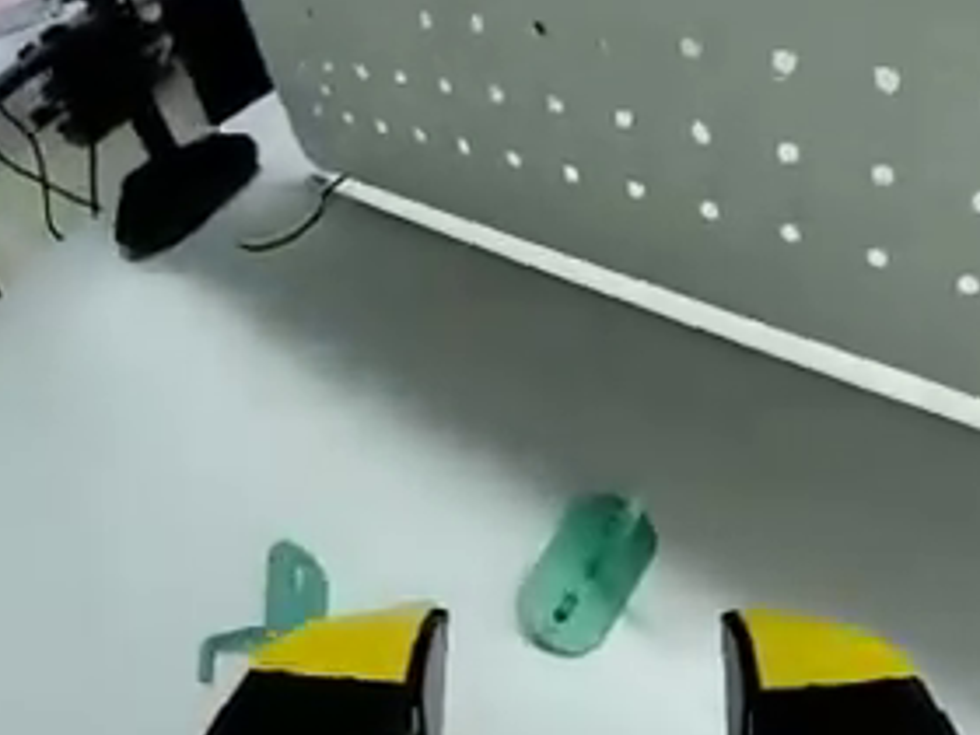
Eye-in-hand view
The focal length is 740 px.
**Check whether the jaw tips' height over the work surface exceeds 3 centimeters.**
yes

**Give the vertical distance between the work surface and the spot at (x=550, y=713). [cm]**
0.0 centimeters

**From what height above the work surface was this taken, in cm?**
17.6 centimeters

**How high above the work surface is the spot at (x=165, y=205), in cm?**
1.5 centimeters

